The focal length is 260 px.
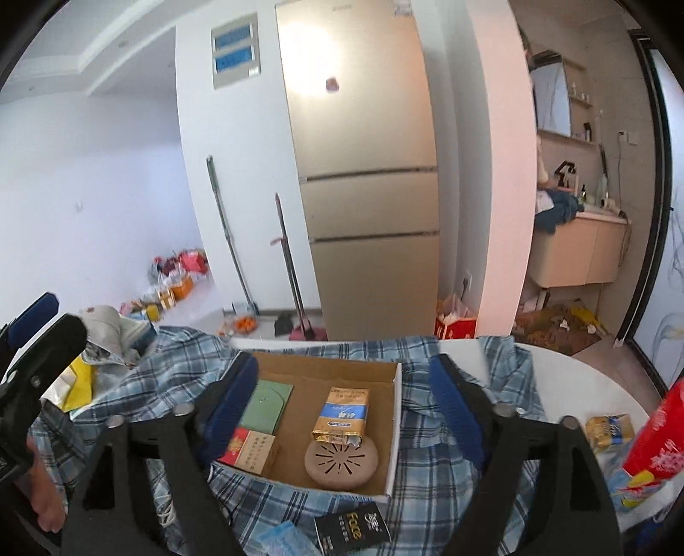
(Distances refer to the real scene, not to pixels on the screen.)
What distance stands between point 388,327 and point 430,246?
0.428m

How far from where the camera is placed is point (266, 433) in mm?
284

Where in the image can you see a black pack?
(353, 528)

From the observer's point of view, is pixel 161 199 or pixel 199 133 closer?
pixel 199 133

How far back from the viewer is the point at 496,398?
277 millimetres

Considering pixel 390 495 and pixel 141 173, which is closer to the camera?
pixel 390 495

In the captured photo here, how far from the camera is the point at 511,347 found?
342 mm

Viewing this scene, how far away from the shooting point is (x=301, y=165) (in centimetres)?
90.1

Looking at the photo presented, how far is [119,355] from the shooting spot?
0.361 m

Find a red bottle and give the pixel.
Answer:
(660,448)

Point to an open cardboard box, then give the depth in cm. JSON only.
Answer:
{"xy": [396, 411], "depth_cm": 27.7}

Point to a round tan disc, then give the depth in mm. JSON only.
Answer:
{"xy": [342, 463], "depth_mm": 238}

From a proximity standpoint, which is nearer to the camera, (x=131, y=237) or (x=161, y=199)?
(x=131, y=237)

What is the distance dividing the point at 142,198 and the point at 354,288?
271.9 centimetres

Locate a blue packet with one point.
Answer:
(282, 542)

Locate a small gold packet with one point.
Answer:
(608, 430)

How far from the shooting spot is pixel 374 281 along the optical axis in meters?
1.091

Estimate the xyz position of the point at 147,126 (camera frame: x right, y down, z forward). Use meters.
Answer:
(-2.276, -1.872, 2.034)

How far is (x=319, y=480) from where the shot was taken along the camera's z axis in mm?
220

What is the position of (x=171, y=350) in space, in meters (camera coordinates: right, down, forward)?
(-0.313, 0.120, 0.403)

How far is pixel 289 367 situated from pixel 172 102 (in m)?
3.799

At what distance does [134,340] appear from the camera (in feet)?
1.467

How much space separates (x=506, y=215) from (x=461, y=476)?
1070 mm
